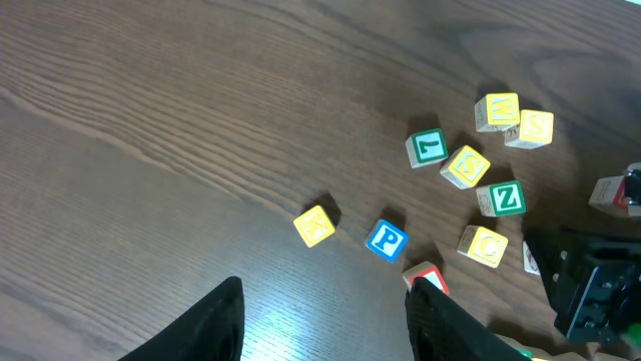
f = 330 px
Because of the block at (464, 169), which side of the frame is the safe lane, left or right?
Left

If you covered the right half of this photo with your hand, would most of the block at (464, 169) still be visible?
No

